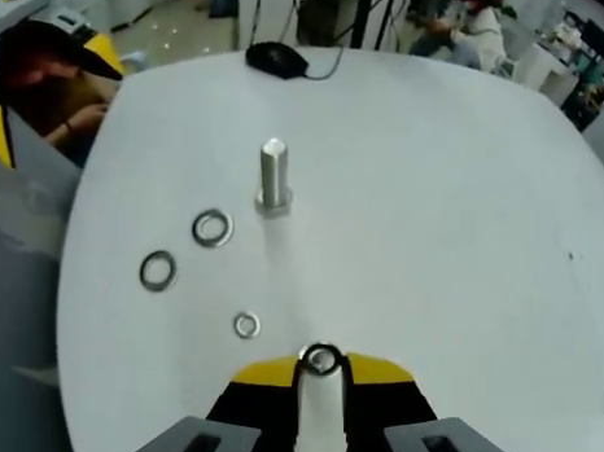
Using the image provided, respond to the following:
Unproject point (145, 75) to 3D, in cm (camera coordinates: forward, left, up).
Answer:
(36.9, 27.3, 26.3)

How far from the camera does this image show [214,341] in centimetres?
17.6

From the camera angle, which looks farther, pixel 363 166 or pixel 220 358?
pixel 363 166

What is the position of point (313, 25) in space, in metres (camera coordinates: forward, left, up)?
(1.885, -0.075, 1.716)

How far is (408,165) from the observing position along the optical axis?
0.282m

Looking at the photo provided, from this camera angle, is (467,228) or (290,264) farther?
(467,228)

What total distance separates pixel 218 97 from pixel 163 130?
0.086 meters

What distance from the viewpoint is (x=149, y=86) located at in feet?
1.143

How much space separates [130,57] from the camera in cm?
67.9

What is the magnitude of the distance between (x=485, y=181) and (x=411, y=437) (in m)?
0.330

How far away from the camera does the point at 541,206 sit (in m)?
0.278

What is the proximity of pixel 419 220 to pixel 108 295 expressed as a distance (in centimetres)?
28.8

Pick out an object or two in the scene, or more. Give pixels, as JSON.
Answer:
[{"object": "small washer", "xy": [323, 358]}]

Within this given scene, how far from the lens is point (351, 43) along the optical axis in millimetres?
661

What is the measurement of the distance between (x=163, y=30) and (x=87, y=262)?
12.643ft

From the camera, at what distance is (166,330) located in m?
0.176

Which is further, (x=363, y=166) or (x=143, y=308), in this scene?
(x=363, y=166)

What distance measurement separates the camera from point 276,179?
0.661 ft
